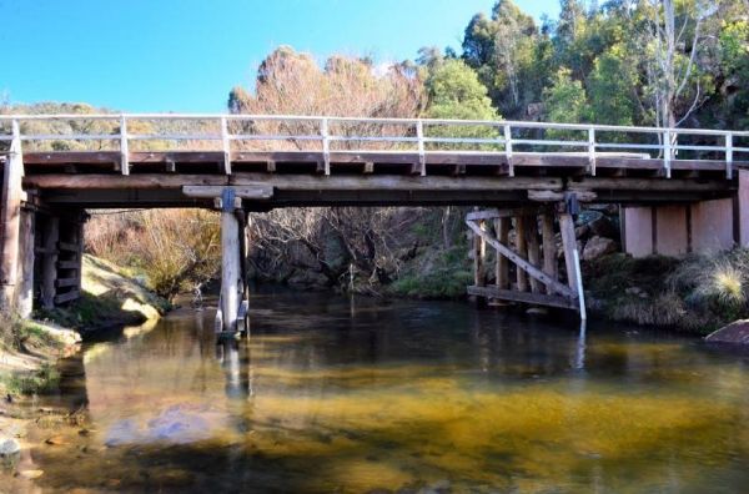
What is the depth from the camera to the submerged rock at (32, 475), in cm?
539.5
